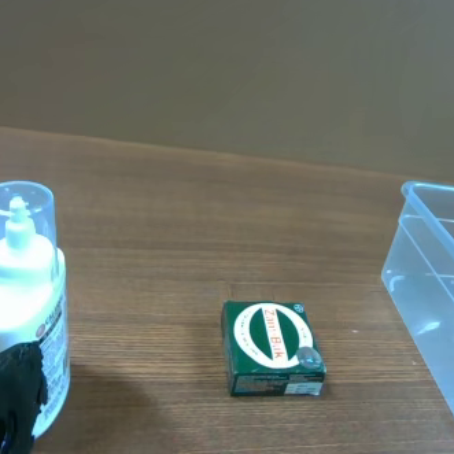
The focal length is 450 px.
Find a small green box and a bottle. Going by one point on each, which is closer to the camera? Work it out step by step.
Small green box: pixel (270, 350), depth ≈ 29.5 cm
Bottle: pixel (24, 302), depth ≈ 19.5 cm
Compare the depths: 19.5 < 29.5
Closer to the camera: bottle
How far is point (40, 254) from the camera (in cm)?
20.0
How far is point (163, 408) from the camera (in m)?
0.270
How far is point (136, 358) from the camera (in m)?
0.298
